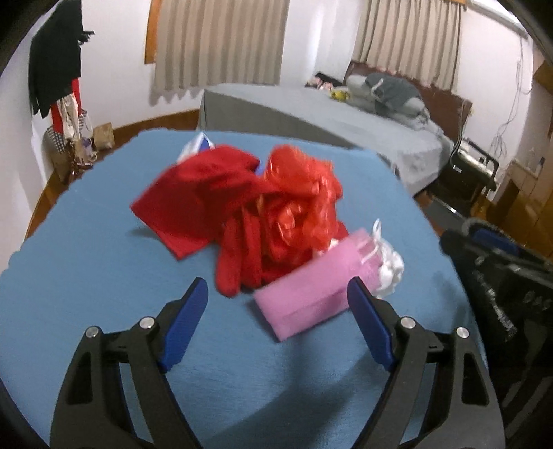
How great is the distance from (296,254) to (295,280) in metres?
0.018

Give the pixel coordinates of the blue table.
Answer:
[86, 249]

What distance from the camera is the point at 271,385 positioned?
0.344 ft

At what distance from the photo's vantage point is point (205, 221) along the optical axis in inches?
6.74

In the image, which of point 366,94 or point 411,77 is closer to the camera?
point 366,94

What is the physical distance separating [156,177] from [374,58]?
307.0cm

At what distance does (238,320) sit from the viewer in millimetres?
138

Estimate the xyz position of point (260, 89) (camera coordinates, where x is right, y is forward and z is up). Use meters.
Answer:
(-0.146, 1.423, 1.080)

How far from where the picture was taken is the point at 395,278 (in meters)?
0.147

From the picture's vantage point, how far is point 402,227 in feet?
0.800

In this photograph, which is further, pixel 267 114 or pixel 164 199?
pixel 267 114

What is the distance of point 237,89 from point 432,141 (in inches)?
59.74

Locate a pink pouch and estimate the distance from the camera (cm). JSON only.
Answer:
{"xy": [308, 301], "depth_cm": 12.5}

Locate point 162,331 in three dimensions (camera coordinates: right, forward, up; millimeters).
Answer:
(-44, 64, -39)

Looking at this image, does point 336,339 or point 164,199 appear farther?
point 164,199

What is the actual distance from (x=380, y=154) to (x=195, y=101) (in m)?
2.132

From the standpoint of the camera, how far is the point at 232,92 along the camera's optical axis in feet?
4.293

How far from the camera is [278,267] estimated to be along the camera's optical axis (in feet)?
0.481

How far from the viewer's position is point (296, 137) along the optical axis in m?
0.940

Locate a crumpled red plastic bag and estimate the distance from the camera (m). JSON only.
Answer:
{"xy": [304, 193], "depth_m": 0.141}
